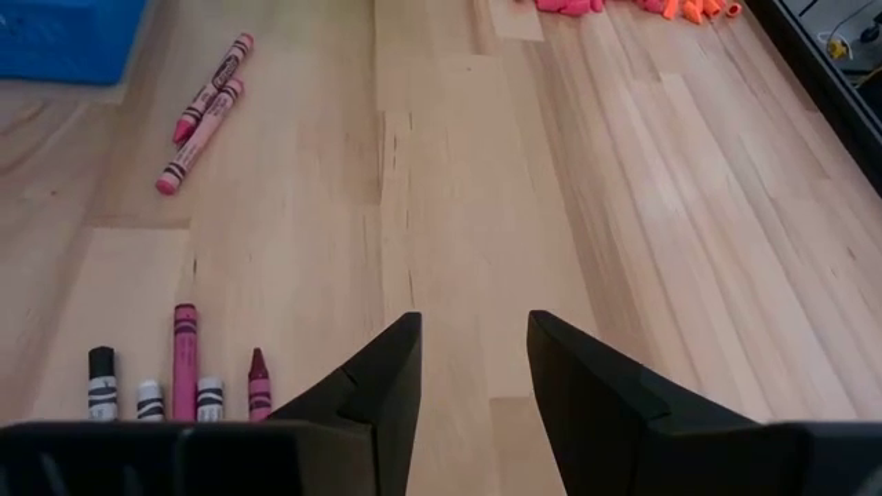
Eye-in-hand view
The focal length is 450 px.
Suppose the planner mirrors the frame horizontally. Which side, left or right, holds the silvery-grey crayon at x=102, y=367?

Right

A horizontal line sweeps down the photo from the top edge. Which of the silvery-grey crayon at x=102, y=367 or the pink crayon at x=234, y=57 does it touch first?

The pink crayon

